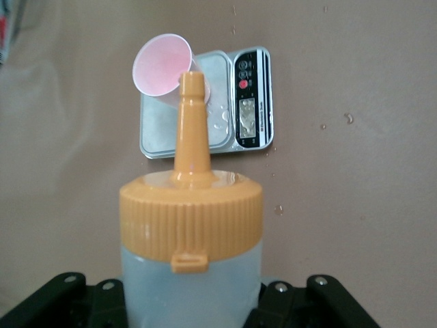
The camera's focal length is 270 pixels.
Question: Q: distance between the point at (299, 178) and the sauce at (192, 252) in m? No need to be exact.
Answer: 0.29 m

Question: What's the distance from my viewpoint to the sauce at (192, 252) in m? No need to be exact.
Answer: 0.07 m

Question: Taking depth into account, what's the distance between the point at (60, 111) and the cup at (163, 64) in m? No need to be exact.
Answer: 0.31 m

Question: Which is at less depth: the cup at (163, 64) or the point at (117, 85)?
Answer: The cup at (163, 64)

Question: Which is the more faraway one, the point at (299, 178) or the point at (60, 111)?
Answer: The point at (60, 111)

Question: need distance the point at (237, 250) to the point at (52, 64)
Answer in m. No need to be exact.
Answer: 0.64 m

